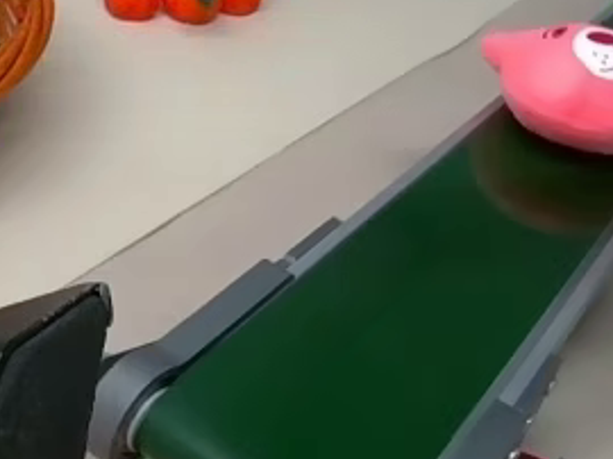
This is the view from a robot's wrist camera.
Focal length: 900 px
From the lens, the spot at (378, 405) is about 11 in away.
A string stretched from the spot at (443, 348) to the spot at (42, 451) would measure 9 in.
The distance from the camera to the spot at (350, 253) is 13 in.
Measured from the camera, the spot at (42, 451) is 3 in away.
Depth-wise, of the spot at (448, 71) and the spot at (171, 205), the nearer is the spot at (171, 205).
